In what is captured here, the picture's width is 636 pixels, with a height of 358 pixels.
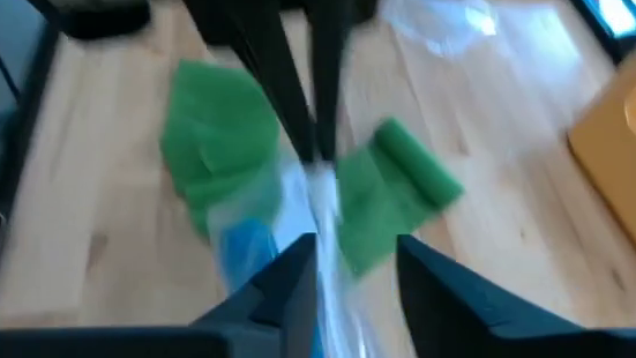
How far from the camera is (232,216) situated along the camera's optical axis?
289mm

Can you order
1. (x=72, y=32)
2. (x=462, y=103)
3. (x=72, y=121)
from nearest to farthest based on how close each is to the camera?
(x=72, y=32)
(x=72, y=121)
(x=462, y=103)

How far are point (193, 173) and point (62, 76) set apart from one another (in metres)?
0.155

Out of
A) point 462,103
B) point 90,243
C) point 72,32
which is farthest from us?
point 462,103

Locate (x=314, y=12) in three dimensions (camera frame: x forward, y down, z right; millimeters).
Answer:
(108, -48, -1)

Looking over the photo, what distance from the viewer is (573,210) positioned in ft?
1.262

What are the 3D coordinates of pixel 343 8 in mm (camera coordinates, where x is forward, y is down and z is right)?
(109, -50, 7)

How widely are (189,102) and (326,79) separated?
26.8 cm

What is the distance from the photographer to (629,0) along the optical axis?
0.629 metres

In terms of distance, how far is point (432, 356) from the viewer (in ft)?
0.256

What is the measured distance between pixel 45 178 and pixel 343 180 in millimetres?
235

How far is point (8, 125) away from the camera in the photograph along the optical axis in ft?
0.977

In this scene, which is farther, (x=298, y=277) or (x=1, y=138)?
(x=1, y=138)

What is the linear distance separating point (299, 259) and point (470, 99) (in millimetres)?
412

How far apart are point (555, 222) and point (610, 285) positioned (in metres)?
0.073

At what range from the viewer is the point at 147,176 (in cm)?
30.2

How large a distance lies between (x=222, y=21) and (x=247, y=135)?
191 millimetres

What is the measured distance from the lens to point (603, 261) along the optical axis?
359 millimetres

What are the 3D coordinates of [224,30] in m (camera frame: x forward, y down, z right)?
(0.139, -0.055, -0.034)

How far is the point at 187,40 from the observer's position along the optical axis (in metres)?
0.386

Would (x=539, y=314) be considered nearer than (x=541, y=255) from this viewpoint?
Yes

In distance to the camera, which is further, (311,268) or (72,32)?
(72,32)

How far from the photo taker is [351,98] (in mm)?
396
